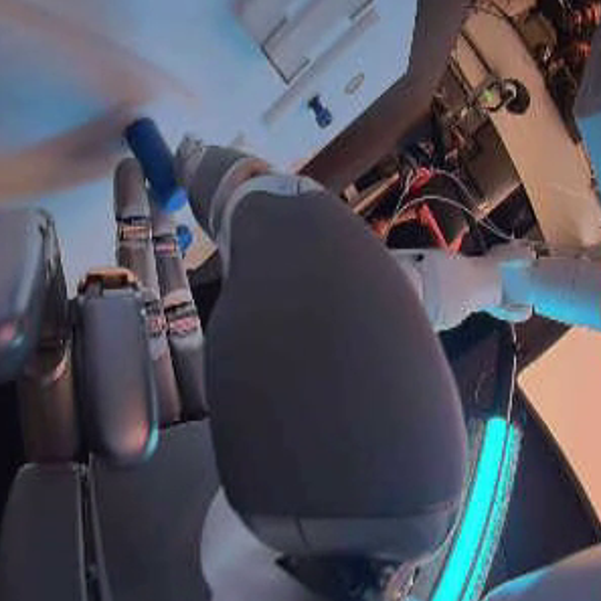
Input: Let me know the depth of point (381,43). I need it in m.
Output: about 0.193 metres
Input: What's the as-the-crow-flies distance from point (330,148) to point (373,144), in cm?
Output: about 18.3 centimetres
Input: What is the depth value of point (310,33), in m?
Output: about 0.119 metres
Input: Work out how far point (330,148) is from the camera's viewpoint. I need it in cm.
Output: about 35.9 centimetres
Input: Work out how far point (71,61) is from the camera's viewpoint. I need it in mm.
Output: about 58 millimetres
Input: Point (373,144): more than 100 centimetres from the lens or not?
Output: no
